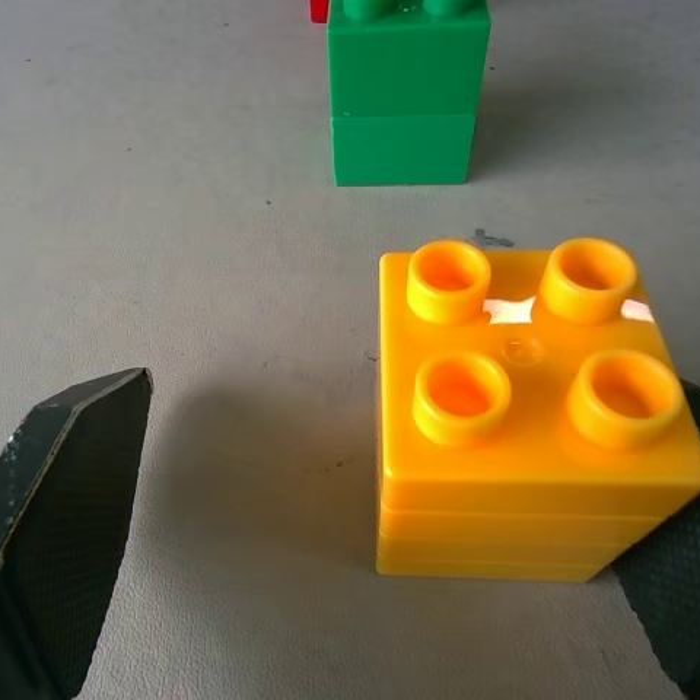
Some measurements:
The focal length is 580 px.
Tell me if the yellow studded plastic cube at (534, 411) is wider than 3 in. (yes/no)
no
